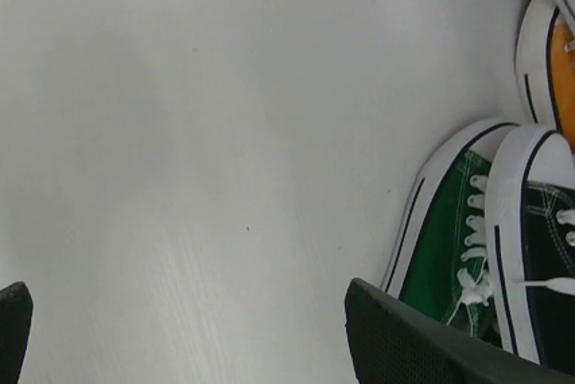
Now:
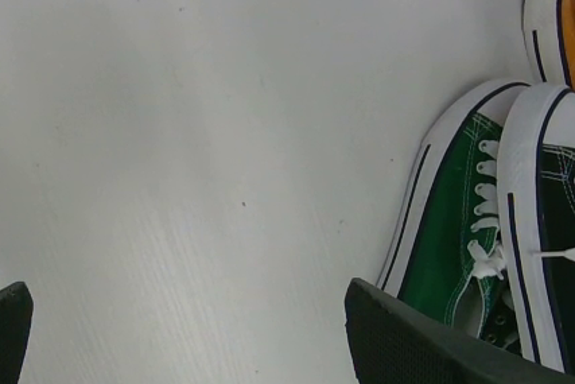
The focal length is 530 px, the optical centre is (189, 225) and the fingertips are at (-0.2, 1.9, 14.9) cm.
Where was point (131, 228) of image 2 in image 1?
[142, 245]
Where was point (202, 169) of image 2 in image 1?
[210, 193]
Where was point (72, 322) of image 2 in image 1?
[84, 332]
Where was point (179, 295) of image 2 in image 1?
[185, 310]
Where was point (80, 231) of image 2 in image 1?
[94, 247]
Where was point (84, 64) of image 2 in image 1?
[104, 94]
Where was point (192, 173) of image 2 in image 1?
[200, 197]
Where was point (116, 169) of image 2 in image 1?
[130, 190]
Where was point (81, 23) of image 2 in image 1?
[103, 59]
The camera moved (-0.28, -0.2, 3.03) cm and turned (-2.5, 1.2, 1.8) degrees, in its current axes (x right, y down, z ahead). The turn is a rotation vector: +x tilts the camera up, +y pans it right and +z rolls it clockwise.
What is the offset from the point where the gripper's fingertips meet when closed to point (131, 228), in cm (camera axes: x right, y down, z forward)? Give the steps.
Match in image 1: (142, 245)
Lens distortion: small
Without the rotation = (142, 245) rotated by (2.5, -1.2, -1.8) degrees = (131, 224)
Disparity in y = 224 - 228 = -4 px, too small to triangulate
Depth: about 34.5 cm
Right of the camera = (x - centre x) * depth / focal length = (131 - 189) * 34.5 / 530 = -3.8 cm
Down from the camera = (y - centre y) * depth / focal length = (228 - 225) * 34.5 / 530 = 0.2 cm
Offset = (right, down, depth) - fingertips = (-3.8, 0.2, 34.5) - (-0.2, 1.9, 14.9) = (-3.6, -1.7, 19.6) cm
Between the fingers? no
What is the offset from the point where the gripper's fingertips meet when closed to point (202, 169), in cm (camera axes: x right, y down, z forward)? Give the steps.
Match in image 1: (210, 193)
Lens distortion: small
Without the rotation = (210, 193) rotated by (2.5, -1.2, -1.8) degrees = (198, 169)
Disparity in x = 198 - 202 = -4 px, too small to triangulate
Depth: about 36.0 cm
Right of the camera = (x - centre x) * depth / focal length = (202 - 189) * 36.0 / 530 = 0.9 cm
Down from the camera = (y - centre y) * depth / focal length = (169 - 225) * 36.0 / 530 = -3.8 cm
Offset = (right, down, depth) - fingertips = (0.9, -3.8, 36.0) - (-0.2, 1.9, 14.9) = (1.1, -5.7, 21.1) cm
Between the fingers? no
